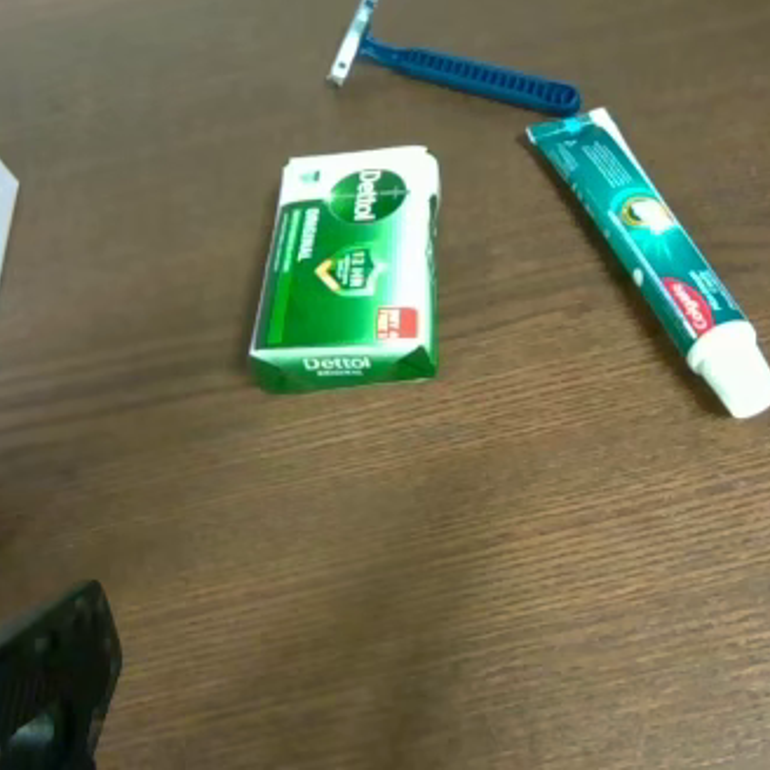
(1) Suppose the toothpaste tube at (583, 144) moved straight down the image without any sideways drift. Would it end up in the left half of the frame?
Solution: no
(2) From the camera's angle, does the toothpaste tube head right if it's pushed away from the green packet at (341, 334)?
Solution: yes
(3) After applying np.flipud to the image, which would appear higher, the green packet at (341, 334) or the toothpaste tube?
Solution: the green packet
